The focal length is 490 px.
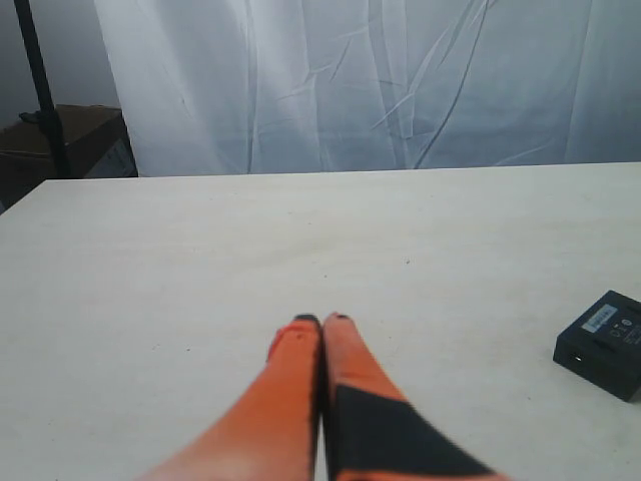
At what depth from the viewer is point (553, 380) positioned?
1.191 feet

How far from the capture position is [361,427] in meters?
0.07

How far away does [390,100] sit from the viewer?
2.653 ft

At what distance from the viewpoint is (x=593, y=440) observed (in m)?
0.32

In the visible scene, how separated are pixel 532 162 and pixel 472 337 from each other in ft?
1.77

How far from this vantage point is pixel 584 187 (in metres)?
0.64

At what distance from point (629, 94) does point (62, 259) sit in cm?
83.6

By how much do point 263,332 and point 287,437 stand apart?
36.2cm

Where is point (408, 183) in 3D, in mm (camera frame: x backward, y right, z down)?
(-673, 121, -47)

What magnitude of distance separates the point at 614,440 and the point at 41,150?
0.89m

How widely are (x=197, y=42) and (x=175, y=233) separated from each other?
338 mm

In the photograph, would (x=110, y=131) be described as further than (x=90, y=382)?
Yes

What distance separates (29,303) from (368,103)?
0.56 meters

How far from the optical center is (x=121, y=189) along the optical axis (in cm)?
69.3

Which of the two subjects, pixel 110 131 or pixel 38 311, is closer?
pixel 38 311

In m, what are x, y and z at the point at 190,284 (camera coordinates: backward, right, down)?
(-0.487, -0.127, 0.065)

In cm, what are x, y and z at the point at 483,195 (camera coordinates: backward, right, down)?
(-63.0, 20.9, -2.9)

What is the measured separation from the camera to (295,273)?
49.5cm

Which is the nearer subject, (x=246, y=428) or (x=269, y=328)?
(x=246, y=428)

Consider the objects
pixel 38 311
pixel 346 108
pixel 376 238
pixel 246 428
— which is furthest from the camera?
pixel 346 108

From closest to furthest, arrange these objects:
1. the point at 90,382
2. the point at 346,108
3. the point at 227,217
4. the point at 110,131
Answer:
the point at 90,382 → the point at 227,217 → the point at 346,108 → the point at 110,131

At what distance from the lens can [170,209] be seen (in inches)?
24.90

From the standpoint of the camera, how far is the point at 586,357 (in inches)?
13.99
